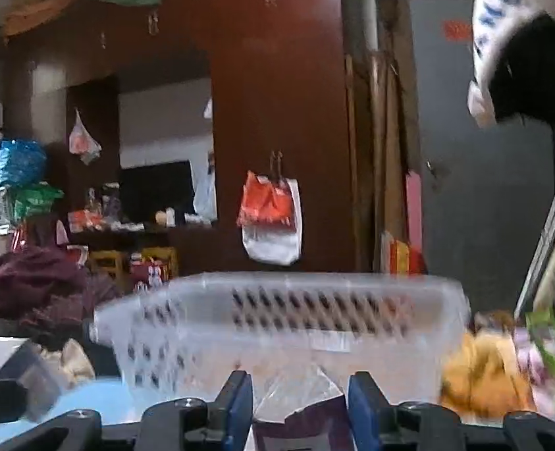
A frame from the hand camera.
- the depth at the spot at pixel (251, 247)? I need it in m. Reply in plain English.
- 2.61 meters, roughly.
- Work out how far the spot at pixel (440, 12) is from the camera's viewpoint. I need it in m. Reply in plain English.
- Depth: 2.46 meters.
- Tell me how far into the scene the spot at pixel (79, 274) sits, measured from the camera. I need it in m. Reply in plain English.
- Estimated at 1.54 meters.
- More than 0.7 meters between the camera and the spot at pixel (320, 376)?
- No
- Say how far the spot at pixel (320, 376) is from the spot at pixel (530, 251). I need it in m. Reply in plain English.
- 2.52 meters
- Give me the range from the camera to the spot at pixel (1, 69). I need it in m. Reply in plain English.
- 3.40 meters or so.
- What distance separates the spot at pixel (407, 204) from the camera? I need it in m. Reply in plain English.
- 2.71 meters from the camera.
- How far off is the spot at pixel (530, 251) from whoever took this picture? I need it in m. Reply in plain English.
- About 2.41 meters from the camera.
